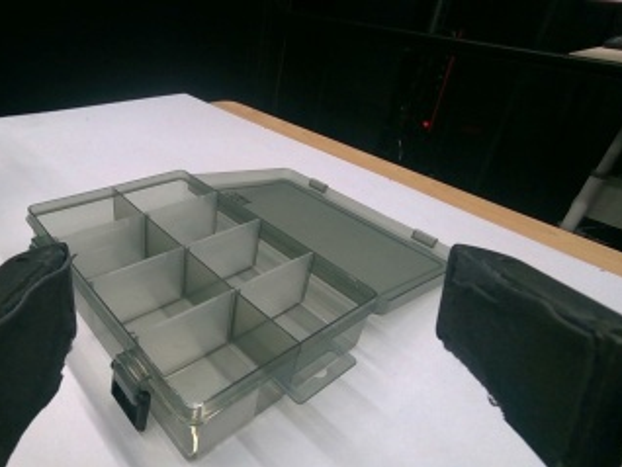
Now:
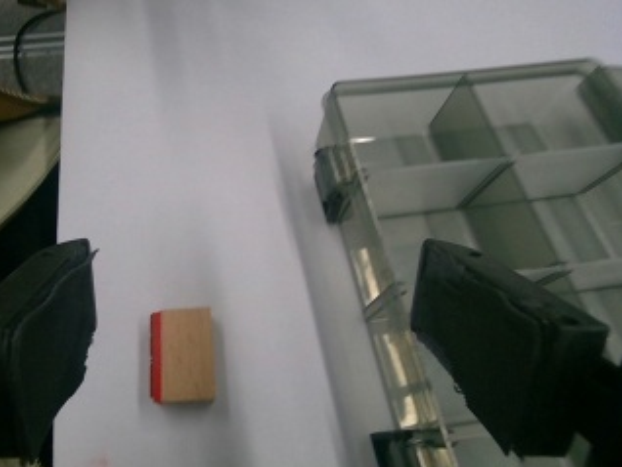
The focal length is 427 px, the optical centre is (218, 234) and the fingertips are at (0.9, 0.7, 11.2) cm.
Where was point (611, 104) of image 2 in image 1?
[215, 197]
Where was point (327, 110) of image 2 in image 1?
[33, 226]
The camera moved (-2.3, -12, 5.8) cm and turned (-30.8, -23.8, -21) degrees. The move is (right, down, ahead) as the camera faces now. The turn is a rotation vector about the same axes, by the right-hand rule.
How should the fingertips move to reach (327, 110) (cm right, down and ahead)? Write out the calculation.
In image 1: (33, 226)
Lens distortion: small
Without the rotation = (33, 226) rotated by (30.8, 23.8, 21) degrees = (267, -62)
Shift in y = -62 - 110 = -172 px
Pixels from centre = -62 - 234 = -296 px
Depth = (focal length * move down - pixels from centre * move ahead) / shift = (427 * (-12) - (-296) * 5.8) / (-172) = (-5124 - (-1716.8)) / (-172) = -3407.2 / (-172) = 19.8 cm
Right of the camera = (x - centre x) * depth / focal length = (327 - 218) * 19.8 / 427 = 5.1 cm
Down from the camera = (y - centre y) * depth / focal length = (110 - 234) * 19.8 / 427 = -5.7 cm
Offset = (right, down, depth) - fingertips = (5.1, -5.7, 19.8) - (0.9, 0.7, 11.2) = (4.2, -6.4, 8.6) cm
Is that point where the fingertips would close? no
